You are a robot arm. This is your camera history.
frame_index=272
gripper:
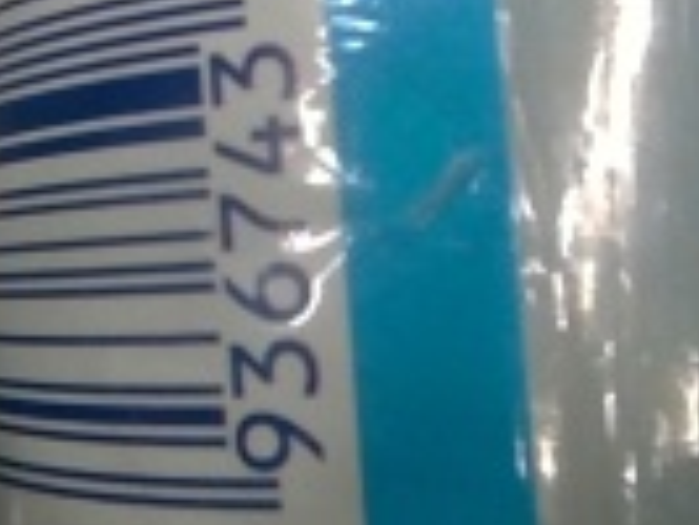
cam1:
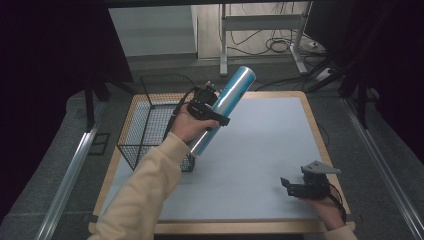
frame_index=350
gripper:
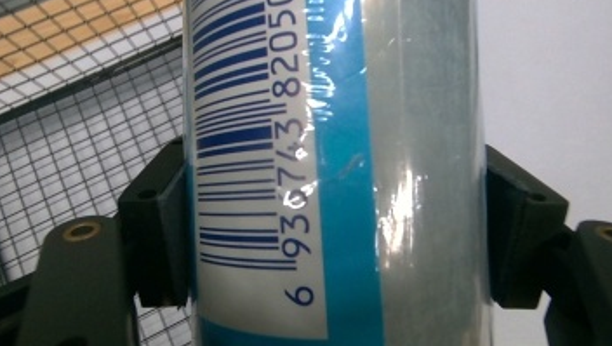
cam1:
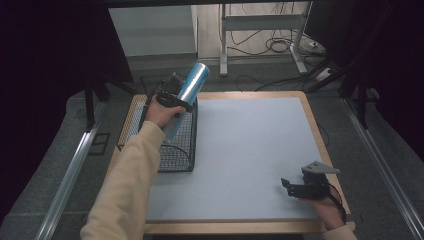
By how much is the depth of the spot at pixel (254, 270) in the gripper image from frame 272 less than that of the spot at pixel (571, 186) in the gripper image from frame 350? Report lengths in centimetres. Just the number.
18.6
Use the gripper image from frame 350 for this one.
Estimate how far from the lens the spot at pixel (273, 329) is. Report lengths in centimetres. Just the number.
6.5
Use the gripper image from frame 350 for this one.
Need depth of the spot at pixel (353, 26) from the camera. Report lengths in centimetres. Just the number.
6.5
